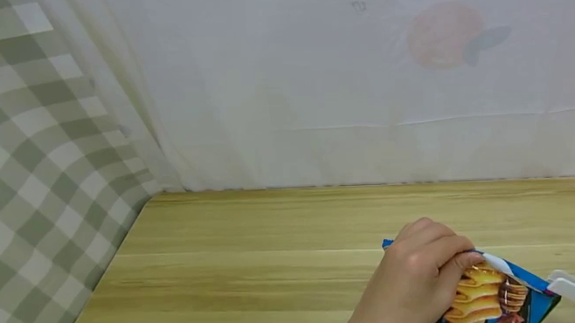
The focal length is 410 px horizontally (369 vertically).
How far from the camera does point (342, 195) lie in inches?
26.79

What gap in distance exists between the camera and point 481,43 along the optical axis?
45.1 cm

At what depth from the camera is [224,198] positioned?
2.444 ft

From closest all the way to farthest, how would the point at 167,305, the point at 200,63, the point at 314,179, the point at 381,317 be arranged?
the point at 381,317 → the point at 200,63 → the point at 167,305 → the point at 314,179

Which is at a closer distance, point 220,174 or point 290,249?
point 290,249

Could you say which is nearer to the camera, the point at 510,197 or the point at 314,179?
the point at 510,197

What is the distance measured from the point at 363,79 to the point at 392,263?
27.7 cm

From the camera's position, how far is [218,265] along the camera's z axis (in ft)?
2.15

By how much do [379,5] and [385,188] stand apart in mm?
345

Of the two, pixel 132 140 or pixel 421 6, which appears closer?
pixel 421 6

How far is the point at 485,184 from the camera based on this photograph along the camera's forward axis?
2.008ft

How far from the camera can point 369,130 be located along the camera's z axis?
1.963 feet

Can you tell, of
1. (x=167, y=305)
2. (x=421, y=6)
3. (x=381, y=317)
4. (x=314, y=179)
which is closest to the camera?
(x=381, y=317)

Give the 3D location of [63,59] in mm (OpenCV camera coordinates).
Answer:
(-262, -138, 550)

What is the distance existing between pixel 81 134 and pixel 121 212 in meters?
0.16

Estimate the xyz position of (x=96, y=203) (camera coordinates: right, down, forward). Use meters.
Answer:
(-0.270, 0.064, 0.695)

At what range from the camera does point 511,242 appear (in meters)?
0.53

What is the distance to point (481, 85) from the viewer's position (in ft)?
1.63

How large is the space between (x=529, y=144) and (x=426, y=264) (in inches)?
13.41

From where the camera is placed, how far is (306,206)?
0.69 meters

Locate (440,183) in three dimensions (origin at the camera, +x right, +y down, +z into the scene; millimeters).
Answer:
(247, 43, 640)

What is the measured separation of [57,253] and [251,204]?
0.825 feet

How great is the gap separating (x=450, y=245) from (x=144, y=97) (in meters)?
0.46
